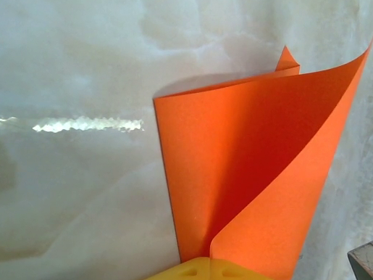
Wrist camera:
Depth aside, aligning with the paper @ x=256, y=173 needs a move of 1.4cm right and 3.1cm up.
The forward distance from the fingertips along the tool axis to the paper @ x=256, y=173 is 1.0cm.
